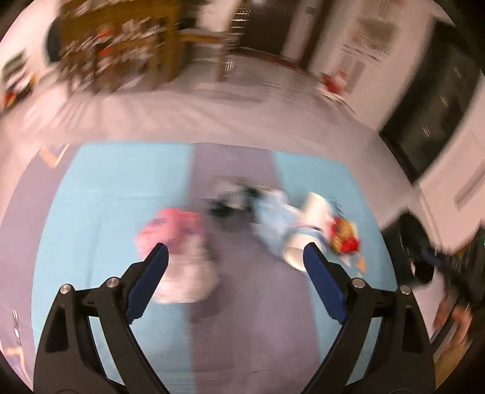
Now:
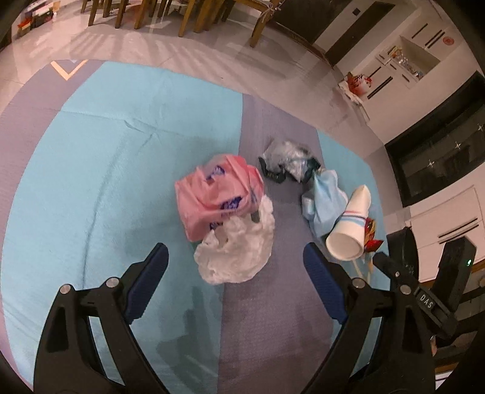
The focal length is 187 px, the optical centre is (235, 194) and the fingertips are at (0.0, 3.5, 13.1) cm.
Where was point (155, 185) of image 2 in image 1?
[126, 241]
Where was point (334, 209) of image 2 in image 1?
[280, 226]
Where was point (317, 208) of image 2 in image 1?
[262, 230]
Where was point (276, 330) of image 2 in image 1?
[245, 341]
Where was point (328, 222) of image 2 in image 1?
[277, 240]
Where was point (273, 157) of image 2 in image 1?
[213, 197]
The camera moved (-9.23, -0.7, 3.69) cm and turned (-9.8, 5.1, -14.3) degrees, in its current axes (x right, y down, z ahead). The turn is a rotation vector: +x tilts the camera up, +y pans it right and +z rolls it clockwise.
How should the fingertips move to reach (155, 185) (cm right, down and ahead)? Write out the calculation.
Same point in image 1: (126, 241)
Lens distortion: too large to triangulate
Depth ≈ 17.3 cm
Right of the camera ≈ -7.9 cm
Down from the camera ≈ -0.9 cm
Offset = (right, down, depth) - fingertips = (-7.9, -0.9, 17.3) - (0.0, 3.5, 13.1) = (-7.9, -4.4, 4.2) cm
Between the fingers? no
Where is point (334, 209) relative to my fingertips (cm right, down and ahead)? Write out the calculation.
Same point in image 1: (280, 226)
Lens distortion: too large to triangulate
Depth ≈ 20.8 cm
Right of the camera ≈ 12.2 cm
Down from the camera ≈ 1.8 cm
Offset = (right, down, depth) - fingertips = (12.2, 1.8, 20.8) - (0.0, 3.5, 13.1) = (12.2, -1.7, 7.7) cm
Between the fingers? no
